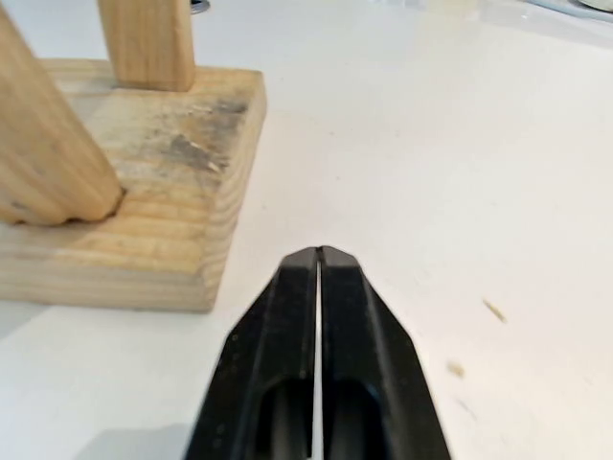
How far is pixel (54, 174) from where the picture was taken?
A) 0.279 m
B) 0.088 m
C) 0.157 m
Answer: B
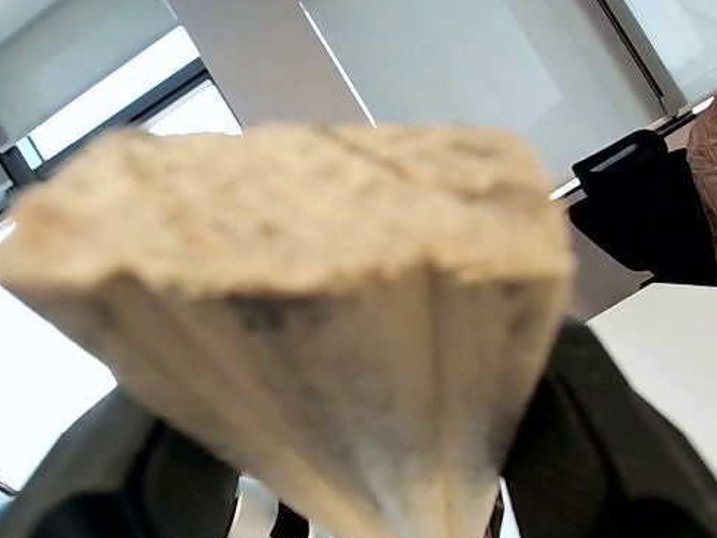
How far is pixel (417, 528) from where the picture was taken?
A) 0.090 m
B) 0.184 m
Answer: A
